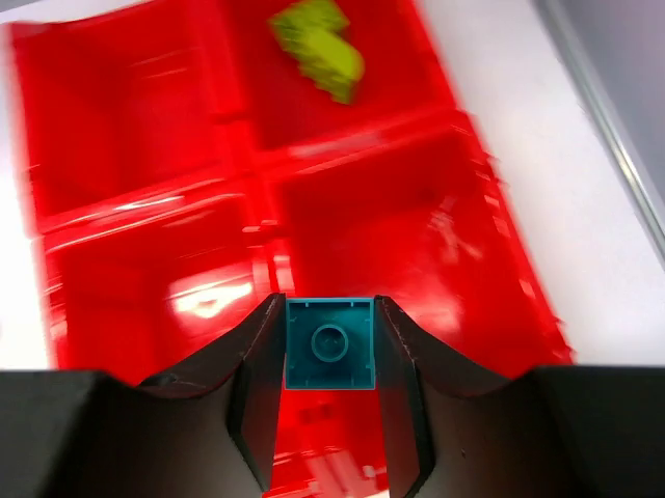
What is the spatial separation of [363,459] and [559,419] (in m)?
0.200

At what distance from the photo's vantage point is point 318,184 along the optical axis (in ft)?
0.731

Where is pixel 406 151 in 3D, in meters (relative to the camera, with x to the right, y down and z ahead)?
(0.041, -0.051, 0.218)

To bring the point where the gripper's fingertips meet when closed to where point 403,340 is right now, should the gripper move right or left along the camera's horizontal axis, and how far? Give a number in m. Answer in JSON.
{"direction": "right", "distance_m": 0.018}

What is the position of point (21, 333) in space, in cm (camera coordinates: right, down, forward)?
(-21.4, 6.0, 28.1)

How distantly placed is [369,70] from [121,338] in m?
0.250

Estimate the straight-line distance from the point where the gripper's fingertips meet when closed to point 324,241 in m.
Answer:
0.129

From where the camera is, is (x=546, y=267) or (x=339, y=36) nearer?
(x=546, y=267)

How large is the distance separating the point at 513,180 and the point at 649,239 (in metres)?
0.098

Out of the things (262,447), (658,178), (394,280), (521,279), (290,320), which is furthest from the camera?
(658,178)

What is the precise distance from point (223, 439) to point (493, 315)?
208 millimetres

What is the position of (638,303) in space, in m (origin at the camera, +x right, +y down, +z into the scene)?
(0.201, 0.036, 0.263)

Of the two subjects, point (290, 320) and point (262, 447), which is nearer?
point (262, 447)

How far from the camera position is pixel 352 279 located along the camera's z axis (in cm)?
27.2

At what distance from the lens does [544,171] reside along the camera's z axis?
0.286m

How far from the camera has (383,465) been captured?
0.694 feet

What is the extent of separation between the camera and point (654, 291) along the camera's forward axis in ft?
0.867

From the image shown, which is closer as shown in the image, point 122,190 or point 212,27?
point 212,27

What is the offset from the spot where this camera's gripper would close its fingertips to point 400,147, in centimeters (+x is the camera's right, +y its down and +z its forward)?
(3.7, -7.3, 6.4)

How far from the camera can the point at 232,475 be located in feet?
0.234

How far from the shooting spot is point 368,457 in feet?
0.697

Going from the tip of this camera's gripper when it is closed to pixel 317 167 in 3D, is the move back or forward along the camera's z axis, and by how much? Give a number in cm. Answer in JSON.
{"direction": "forward", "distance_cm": 6.2}

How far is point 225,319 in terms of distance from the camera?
272 millimetres

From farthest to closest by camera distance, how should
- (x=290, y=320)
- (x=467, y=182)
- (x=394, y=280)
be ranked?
(x=394, y=280), (x=467, y=182), (x=290, y=320)

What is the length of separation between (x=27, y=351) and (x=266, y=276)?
7.94 inches

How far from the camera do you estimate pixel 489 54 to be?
0.308 meters

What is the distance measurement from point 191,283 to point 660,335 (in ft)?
1.007
